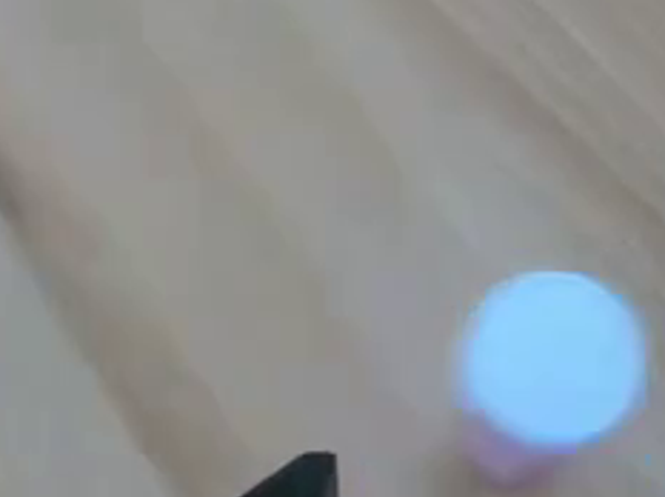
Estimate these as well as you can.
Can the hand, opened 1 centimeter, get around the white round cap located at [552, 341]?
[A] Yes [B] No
B
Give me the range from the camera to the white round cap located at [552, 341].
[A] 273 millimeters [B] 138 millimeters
B
